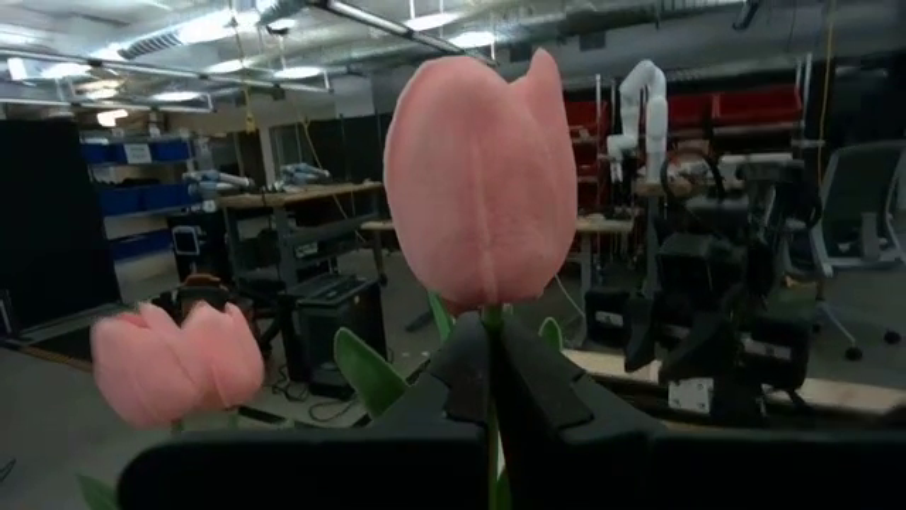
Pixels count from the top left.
The breadth of the pink tulip near (479,163) is about 0.039 m.
The camera is separated from the pink tulip near (479,163) by 0.086 m.
